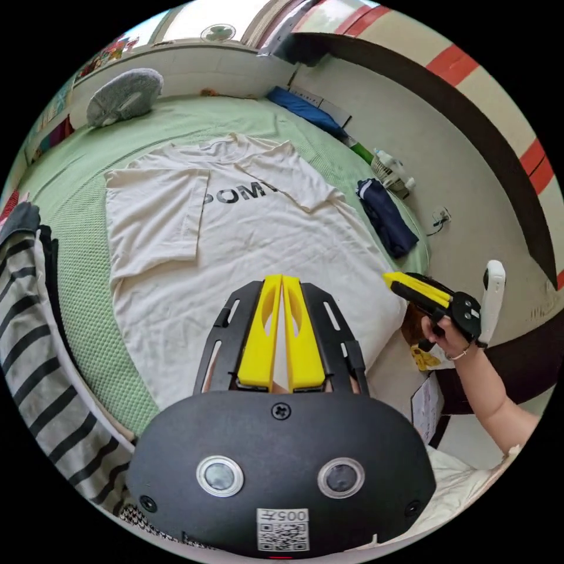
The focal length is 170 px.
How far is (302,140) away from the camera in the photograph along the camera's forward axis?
560mm

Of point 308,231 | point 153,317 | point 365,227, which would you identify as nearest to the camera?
point 153,317

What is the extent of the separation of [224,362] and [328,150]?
901 mm

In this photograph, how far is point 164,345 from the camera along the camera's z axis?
18.8cm

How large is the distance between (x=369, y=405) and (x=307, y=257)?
0.29 m

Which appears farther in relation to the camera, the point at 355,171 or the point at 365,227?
the point at 355,171

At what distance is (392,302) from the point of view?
1.237 feet

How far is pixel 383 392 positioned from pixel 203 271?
4.105 ft

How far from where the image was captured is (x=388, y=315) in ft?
1.18

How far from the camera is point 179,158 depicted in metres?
0.29

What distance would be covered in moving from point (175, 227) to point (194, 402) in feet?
0.96

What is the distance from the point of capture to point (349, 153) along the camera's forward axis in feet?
2.46

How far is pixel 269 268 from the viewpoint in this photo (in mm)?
285

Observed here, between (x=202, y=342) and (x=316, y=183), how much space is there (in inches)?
17.71

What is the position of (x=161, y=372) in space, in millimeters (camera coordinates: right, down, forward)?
(-171, 121, 174)

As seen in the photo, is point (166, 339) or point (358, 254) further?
point (358, 254)

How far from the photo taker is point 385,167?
25.25 inches

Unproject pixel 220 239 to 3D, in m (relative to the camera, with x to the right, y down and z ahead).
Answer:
(-0.110, -0.080, 0.270)

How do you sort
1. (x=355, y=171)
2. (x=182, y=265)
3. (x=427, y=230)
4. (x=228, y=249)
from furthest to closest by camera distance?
(x=427, y=230) > (x=355, y=171) > (x=228, y=249) > (x=182, y=265)

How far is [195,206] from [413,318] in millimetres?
1453

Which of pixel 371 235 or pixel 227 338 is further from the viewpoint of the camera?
pixel 371 235

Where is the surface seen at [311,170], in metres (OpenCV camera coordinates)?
(0.083, -0.345, 0.420)

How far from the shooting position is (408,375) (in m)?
1.02
